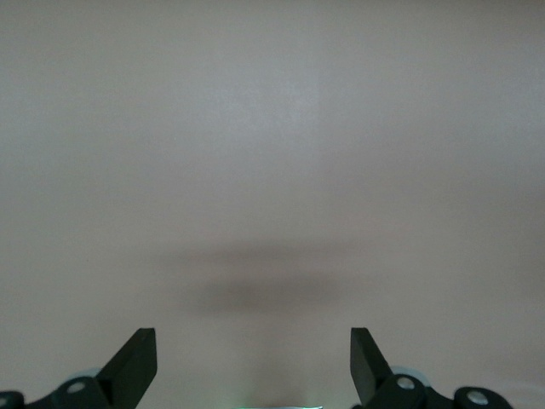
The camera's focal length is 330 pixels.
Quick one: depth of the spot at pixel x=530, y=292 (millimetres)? approximately 672 mm
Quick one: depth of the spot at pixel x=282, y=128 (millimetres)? approximately 613 mm
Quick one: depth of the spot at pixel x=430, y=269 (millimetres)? approximately 659 mm
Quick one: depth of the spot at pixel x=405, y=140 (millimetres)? approximately 623 mm
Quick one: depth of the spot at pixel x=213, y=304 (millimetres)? approximately 656 mm
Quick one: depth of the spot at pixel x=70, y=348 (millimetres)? approximately 660 mm
